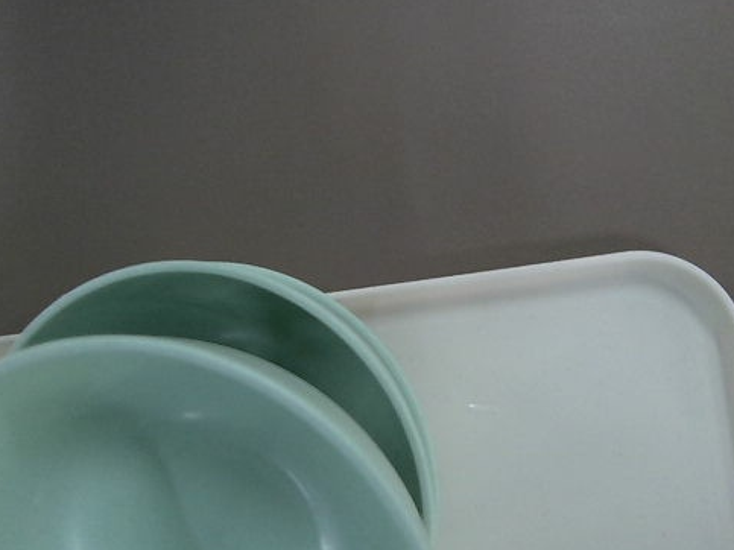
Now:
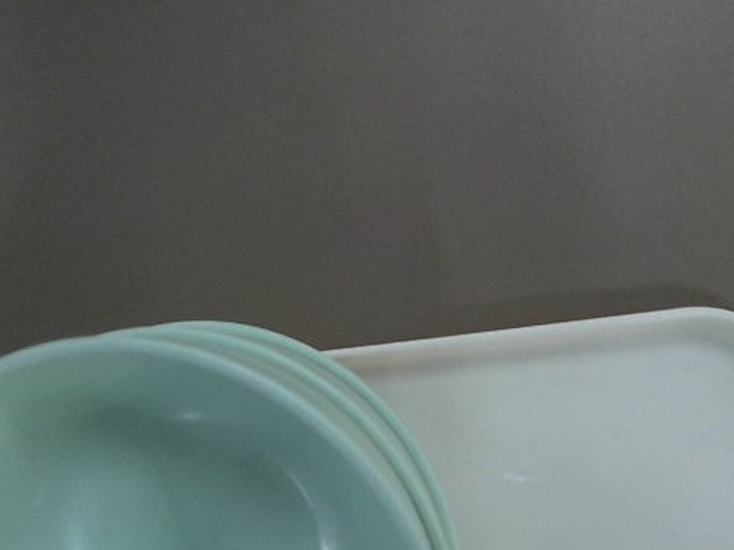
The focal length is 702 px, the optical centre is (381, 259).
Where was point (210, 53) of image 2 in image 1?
[205, 30]
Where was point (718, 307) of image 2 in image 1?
[657, 251]
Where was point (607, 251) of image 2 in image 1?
[560, 204]
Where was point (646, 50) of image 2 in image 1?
[595, 26]
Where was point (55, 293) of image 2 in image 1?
[65, 248]
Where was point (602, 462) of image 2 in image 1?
[556, 390]
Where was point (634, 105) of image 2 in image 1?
[584, 74]
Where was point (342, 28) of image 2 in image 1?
[325, 6]
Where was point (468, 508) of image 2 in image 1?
[438, 433]
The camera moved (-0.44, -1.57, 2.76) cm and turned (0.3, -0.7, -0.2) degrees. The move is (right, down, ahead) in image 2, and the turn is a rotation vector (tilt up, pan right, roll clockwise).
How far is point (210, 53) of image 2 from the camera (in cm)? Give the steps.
Match in image 1: (205, 30)
Lens distortion: small
Corrected for the turn = (205, 30) rotated by (-0.3, 0.7, 0.2) degrees = (215, 34)
Disparity in y = 34 - 53 = -19 px
Pixels from centre = 34 - 259 = -225 px
Depth = (focal length * move down - pixels from centre * move ahead) / disparity = (702 * (-1.57) - (-225) * 2.76) / (-19) = (-1102.14 - (-621)) / (-19) = -481.14 / (-19) = 25.3 cm
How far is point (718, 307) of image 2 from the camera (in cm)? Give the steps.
Match in image 1: (657, 251)
Lens distortion: small
Corrected for the turn = (657, 251) rotated by (-0.3, 0.7, 0.2) degrees = (667, 256)
Disparity in x = 667 - 718 = -51 px
Pixels from centre = 667 - 381 = 286 px
Depth = (focal length * move right - pixels from centre * move ahead) / disparity = (702 * (-0.44) - 286 * 2.76) / (-51) = (-308.88 - 789.36) / (-51) = -1098.24 / (-51) = 21.5 cm
